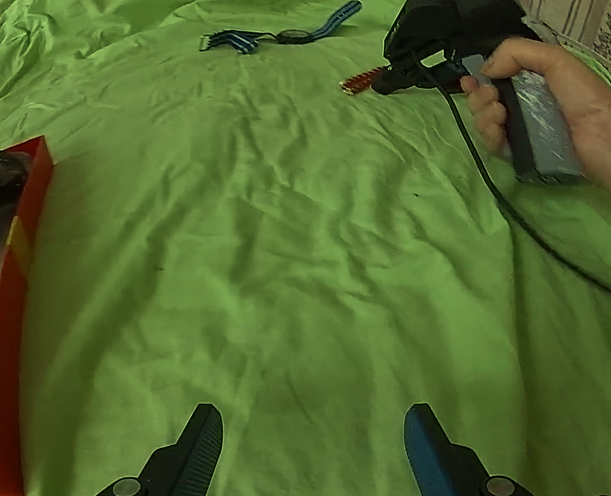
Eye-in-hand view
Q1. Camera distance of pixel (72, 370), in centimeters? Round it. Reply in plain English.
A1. Measured from the camera, pixel (72, 370) is 14 centimetres away.

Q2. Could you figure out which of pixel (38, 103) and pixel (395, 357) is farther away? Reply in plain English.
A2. Of pixel (38, 103) and pixel (395, 357), the one sitting further away is pixel (38, 103).

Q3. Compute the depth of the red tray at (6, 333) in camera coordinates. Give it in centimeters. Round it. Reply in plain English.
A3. The distance between the camera and the red tray at (6, 333) comes out to 14 centimetres.

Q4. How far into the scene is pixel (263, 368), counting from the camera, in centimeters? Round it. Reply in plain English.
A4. The depth of pixel (263, 368) is 15 centimetres.

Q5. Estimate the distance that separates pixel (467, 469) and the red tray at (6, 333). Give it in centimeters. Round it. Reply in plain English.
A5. The real-world distance between pixel (467, 469) and the red tray at (6, 333) is approximately 19 centimetres.

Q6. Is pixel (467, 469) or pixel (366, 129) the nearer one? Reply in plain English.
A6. Depth-wise, of pixel (467, 469) and pixel (366, 129), the nearer is pixel (467, 469).

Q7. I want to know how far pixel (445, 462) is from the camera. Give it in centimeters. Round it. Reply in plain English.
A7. From where the picture was taken, pixel (445, 462) is about 8 centimetres away.

